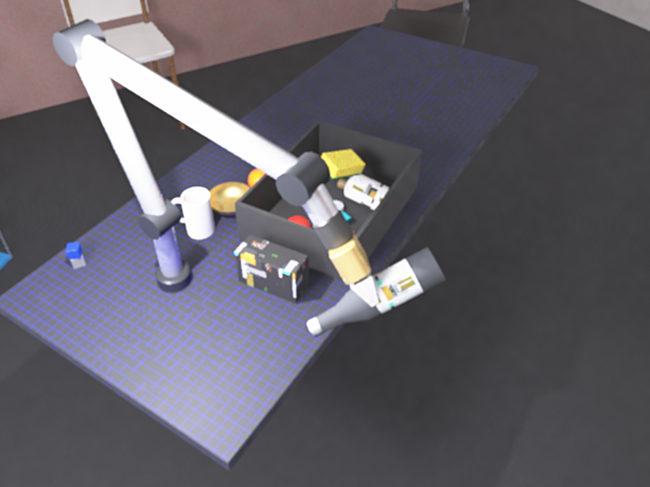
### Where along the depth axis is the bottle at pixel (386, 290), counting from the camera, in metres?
0.95 m

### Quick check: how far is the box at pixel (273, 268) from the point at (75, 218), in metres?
1.78 m

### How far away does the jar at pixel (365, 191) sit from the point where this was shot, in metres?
1.47 m

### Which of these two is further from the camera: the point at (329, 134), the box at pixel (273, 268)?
the point at (329, 134)

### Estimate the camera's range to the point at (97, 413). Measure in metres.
1.98 m

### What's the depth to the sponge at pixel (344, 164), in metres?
1.44 m

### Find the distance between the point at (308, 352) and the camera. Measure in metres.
1.20 m

